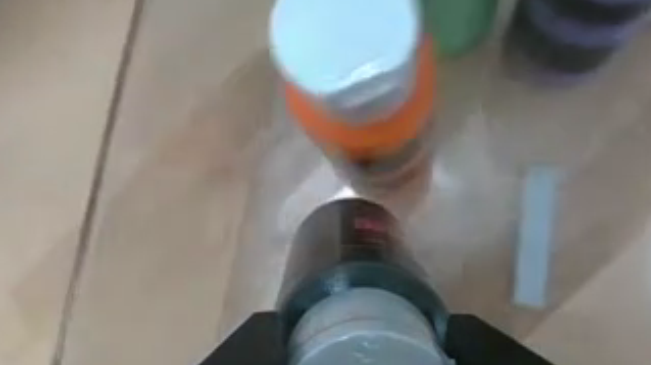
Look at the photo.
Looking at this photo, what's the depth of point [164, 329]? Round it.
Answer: 0.22 m, roughly.
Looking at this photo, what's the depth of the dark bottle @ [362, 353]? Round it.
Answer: 0.09 m, roughly.
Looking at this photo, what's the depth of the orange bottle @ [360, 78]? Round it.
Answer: 0.12 m, roughly.
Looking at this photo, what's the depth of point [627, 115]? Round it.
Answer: 0.21 m, roughly.
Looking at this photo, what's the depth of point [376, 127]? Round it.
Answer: 0.14 m, roughly.
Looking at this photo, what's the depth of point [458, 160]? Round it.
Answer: 0.22 m, roughly.
